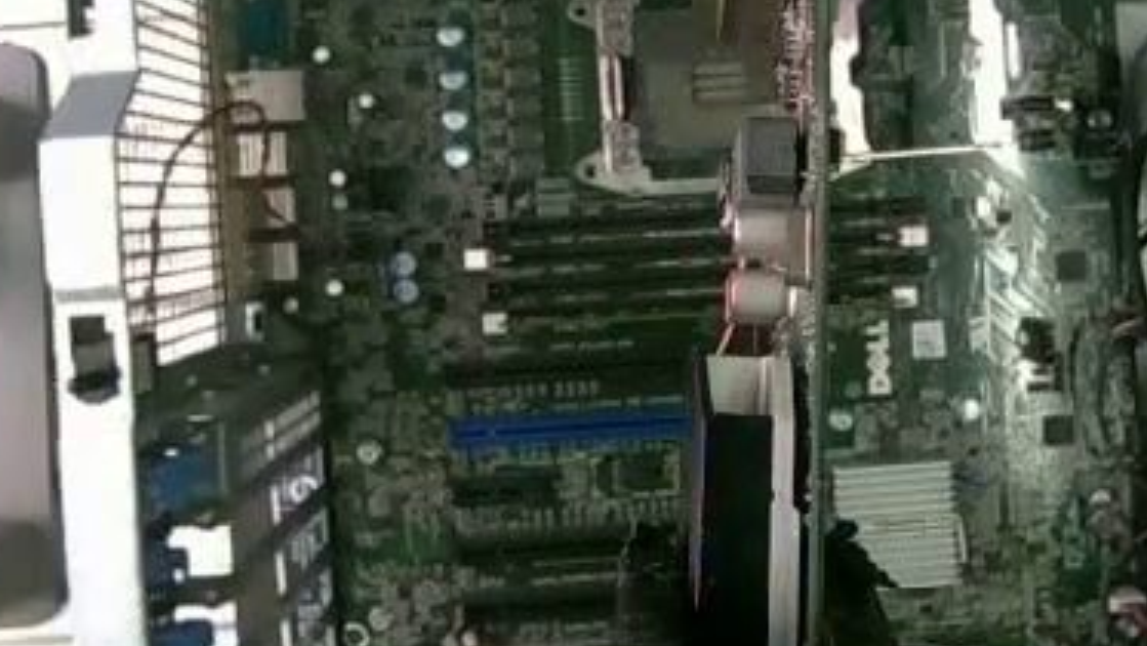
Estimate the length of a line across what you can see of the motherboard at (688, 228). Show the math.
Actual span ≈ 29.7 cm
Endpoints: (254, 231), (1112, 227)
Apparent span = √((1112 − 254)² + (231 − 227)²) = 858 px
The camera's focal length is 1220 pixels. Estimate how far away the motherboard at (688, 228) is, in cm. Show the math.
Depth = focal length × actual span ÷ apparent span = 1220 × 29.7 ÷ 858 = 42.2 cm
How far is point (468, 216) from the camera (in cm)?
42.1
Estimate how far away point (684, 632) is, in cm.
12.3
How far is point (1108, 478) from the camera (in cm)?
43.3
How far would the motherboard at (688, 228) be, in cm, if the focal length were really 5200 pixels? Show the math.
Depth = focal length × actual span ÷ apparent span = 5200 × 29.7 ÷ 858 = 180.0 cm
